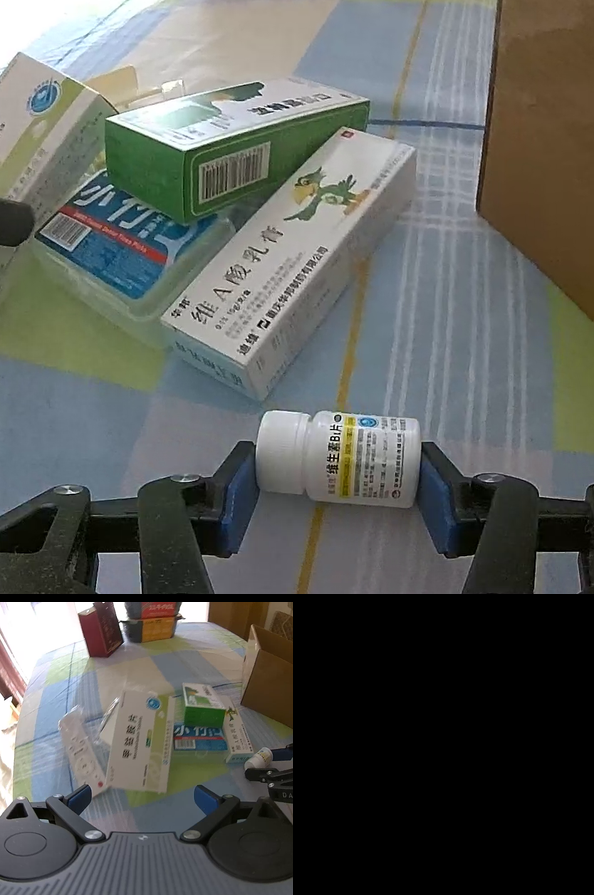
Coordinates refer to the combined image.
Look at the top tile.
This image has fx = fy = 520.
depth order the small white plastic pill bottle at pixel 339,459 vs the green rectangular box at pixel 232,148 - farther: green rectangular box
depth order the spot at 198,51 vs the green parrot at pixel 324,196 - farther: spot at 198,51
depth order the blue-and-white flat pack at pixel 125,247 vs the spot at 131,585 - farther: blue-and-white flat pack at pixel 125,247
depth order the spot at 404,420 vs the spot at 185,45 - farther: spot at 185,45
depth order the spot at 568,120 vs the spot at 170,380 - farther: spot at 170,380
depth reading for the spot at 7,198 (centimetres): 20
